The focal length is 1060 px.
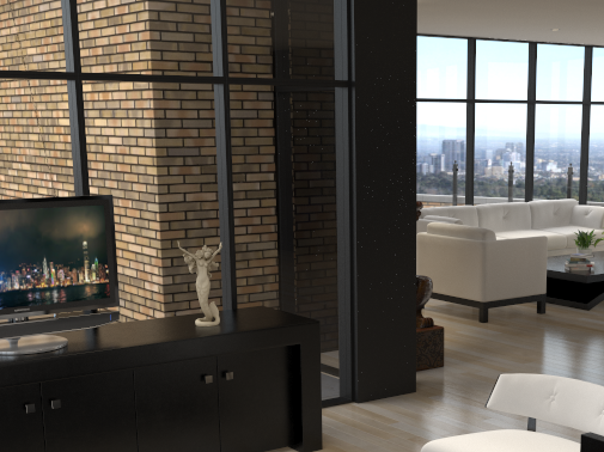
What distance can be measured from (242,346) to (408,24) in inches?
97.8

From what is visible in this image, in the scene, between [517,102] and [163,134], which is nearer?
[163,134]

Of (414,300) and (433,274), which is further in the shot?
(433,274)

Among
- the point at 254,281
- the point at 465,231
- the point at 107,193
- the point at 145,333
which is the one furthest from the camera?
the point at 465,231

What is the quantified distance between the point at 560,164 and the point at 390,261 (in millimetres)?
7102

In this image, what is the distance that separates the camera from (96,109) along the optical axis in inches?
232

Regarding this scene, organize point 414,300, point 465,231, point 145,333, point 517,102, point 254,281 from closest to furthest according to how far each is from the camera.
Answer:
point 145,333 → point 254,281 → point 414,300 → point 465,231 → point 517,102

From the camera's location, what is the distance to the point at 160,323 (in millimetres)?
5798

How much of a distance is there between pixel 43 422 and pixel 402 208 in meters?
2.82

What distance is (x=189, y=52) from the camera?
6.16 m

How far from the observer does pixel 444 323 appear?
955 centimetres

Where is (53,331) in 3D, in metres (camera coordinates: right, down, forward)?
(-1.21, 0.53, 5.32)

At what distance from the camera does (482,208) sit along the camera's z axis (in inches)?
483

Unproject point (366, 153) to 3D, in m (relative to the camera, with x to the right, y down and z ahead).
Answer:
(0.41, -0.45, 6.73)

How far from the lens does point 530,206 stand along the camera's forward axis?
12.7m

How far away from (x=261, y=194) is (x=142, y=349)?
5.07 feet

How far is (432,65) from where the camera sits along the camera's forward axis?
12.1 meters

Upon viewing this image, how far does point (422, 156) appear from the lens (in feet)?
39.9

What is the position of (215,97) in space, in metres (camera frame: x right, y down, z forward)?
(-0.48, -0.72, 6.26)

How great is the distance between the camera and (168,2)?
6.07 meters

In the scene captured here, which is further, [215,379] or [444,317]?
[444,317]

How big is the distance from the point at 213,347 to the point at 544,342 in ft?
13.3

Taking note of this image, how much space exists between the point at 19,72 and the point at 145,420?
6.05 ft
